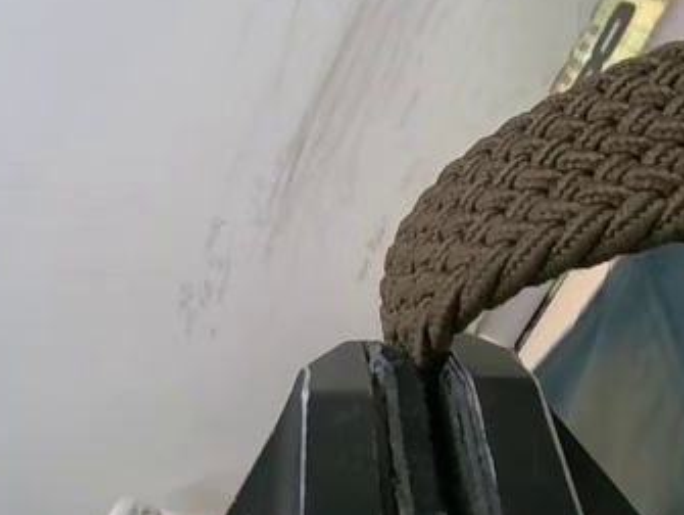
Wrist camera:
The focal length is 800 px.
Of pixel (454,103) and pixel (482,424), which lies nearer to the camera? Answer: Pixel (482,424)
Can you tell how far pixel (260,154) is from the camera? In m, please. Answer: 0.672 m
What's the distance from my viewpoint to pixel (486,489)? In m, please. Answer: 0.064 m
